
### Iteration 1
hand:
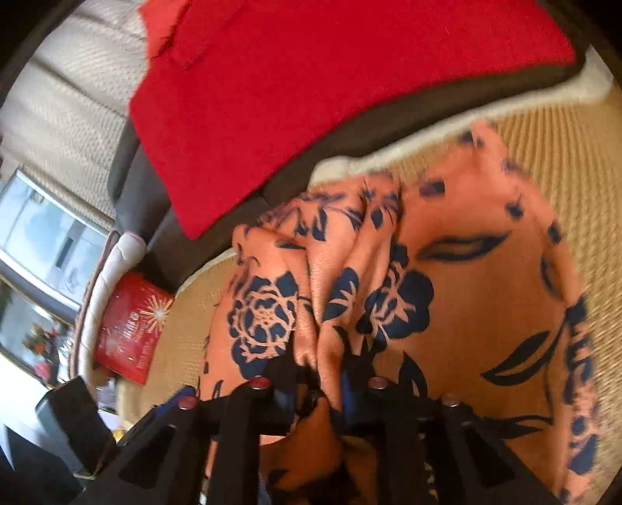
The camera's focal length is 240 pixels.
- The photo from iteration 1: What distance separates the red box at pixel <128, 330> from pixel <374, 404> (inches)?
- Around 27.1 inches.
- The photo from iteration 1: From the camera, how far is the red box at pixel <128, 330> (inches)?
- The depth is 19.3 inches.

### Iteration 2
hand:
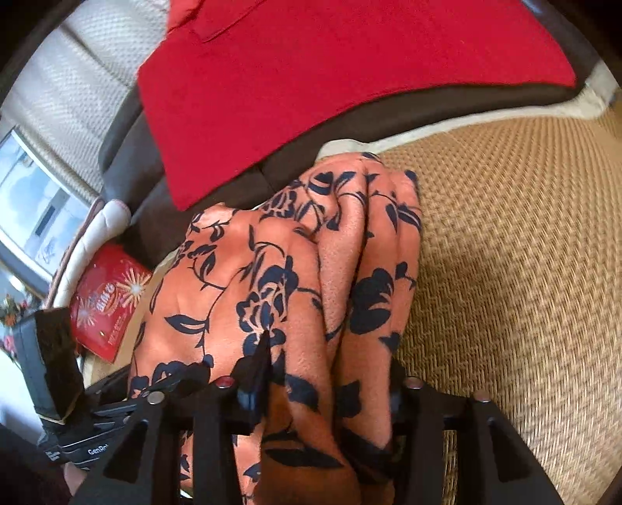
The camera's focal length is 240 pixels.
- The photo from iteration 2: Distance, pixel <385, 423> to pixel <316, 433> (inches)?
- About 0.9 inches.
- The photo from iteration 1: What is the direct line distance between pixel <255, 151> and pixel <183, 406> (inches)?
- Roughly 13.6 inches in a straight line.
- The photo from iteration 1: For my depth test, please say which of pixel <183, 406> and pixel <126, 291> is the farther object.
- That's pixel <126, 291>.
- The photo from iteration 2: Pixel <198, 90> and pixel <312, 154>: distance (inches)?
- Approximately 9.9 inches.
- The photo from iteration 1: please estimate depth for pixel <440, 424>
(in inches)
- About 2.2 inches.
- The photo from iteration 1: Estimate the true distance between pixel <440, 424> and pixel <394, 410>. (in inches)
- Approximately 0.7 inches.
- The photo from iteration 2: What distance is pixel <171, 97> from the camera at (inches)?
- Looks like 12.0 inches.
